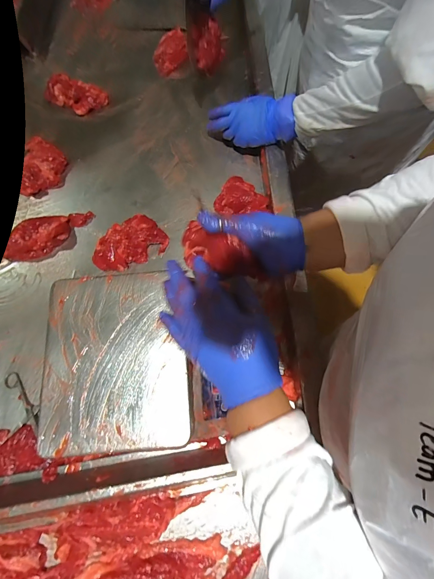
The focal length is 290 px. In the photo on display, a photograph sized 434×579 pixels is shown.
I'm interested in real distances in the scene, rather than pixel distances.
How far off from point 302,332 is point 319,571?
0.977 feet

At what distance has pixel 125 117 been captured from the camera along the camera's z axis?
0.655m

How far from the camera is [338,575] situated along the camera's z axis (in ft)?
0.638

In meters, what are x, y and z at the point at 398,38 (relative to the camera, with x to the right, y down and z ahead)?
(0.216, -0.298, 0.341)

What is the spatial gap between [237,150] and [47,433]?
1.939ft

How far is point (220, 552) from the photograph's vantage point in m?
0.402

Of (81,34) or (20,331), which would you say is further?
(81,34)

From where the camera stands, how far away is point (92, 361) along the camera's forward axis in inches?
14.55

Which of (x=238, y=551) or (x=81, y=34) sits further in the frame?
(x=81, y=34)

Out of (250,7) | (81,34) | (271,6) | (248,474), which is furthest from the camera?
(271,6)

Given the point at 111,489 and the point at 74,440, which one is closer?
the point at 74,440

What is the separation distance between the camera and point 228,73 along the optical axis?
0.652 meters

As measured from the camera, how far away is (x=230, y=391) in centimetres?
27.3

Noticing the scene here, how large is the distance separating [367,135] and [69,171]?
61.4 centimetres

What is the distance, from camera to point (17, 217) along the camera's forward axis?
0.598 meters

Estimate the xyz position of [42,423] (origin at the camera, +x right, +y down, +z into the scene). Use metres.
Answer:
(-0.217, 0.166, 0.356)

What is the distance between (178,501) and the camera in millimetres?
417

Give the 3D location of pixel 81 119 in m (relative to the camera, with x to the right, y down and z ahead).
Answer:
(-0.313, -0.394, 0.664)

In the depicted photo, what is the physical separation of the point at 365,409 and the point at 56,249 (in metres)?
0.577

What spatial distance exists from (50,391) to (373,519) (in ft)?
1.181

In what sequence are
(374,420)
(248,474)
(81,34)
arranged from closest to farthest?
(374,420)
(248,474)
(81,34)

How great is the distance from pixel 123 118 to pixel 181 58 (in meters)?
0.200

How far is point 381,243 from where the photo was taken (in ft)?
1.080
